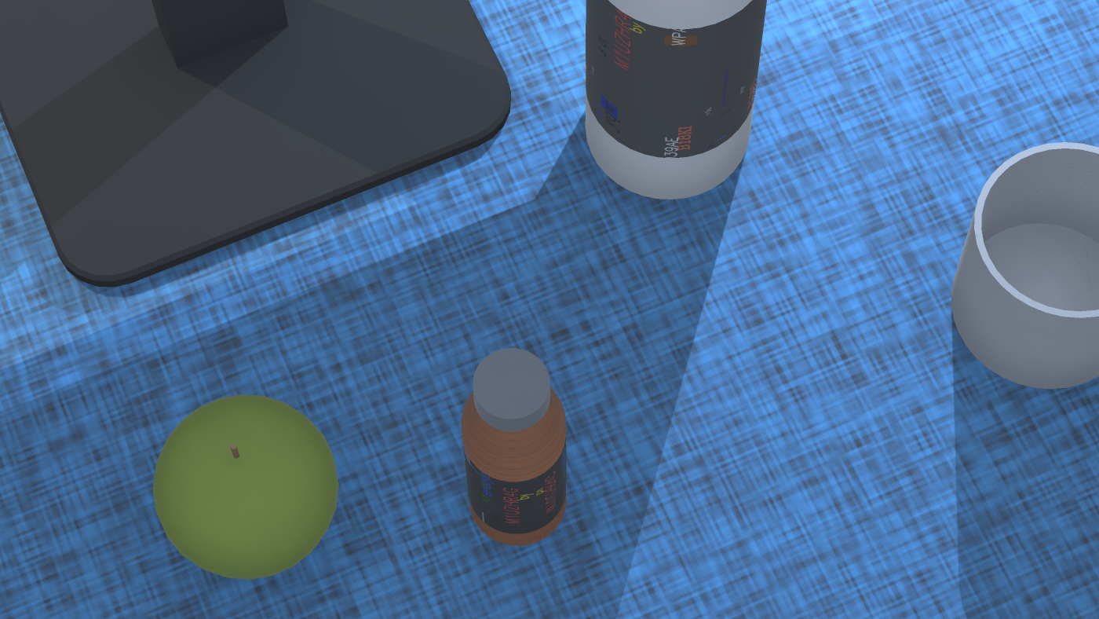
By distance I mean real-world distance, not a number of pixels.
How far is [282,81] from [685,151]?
7.68 inches

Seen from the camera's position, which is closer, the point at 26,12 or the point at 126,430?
the point at 126,430

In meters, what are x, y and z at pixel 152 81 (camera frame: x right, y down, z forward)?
(-0.183, -0.105, 1.216)

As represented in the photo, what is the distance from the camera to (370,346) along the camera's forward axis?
1.170m

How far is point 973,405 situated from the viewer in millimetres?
1155

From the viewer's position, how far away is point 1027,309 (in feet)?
3.595

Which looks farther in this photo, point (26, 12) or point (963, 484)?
point (26, 12)

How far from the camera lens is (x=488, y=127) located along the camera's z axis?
1.204 m

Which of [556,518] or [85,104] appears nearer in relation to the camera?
[556,518]

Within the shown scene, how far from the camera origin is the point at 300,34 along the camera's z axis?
4.020ft

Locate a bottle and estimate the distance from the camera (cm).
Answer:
(515, 448), 103.9 cm

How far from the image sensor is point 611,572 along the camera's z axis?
112.4 centimetres

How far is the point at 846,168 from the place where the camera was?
1205 millimetres

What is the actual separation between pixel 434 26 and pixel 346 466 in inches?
8.61

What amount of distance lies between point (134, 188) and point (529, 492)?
25.1 centimetres

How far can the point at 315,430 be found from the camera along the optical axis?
1098 millimetres

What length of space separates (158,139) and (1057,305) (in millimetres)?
413

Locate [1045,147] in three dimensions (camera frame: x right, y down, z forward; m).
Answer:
(0.211, -0.069, 1.123)
